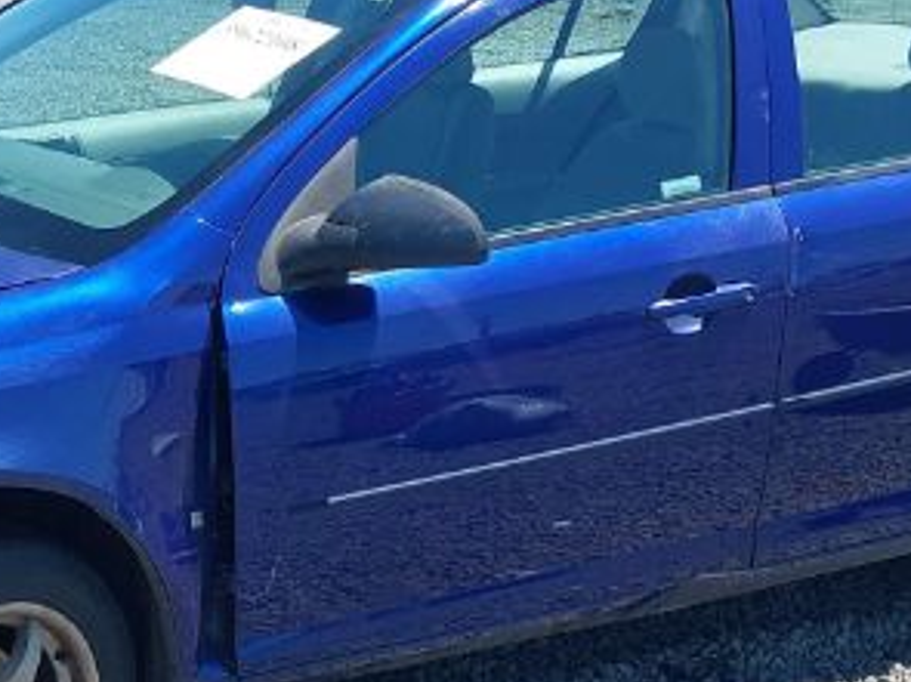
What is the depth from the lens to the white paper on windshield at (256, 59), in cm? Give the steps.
Edges: (151, 71), (338, 32)
Actual size parallel to the image plane ~ 38.5 cm
Size in the image = sqrt((338 - 151)**2 + (71 - 32)**2) = 191 px
Focal length ~ 1970 px
Distance = focal length * actual size / size in the image = 1970 * 38.5 / 191 = 397.1 cm
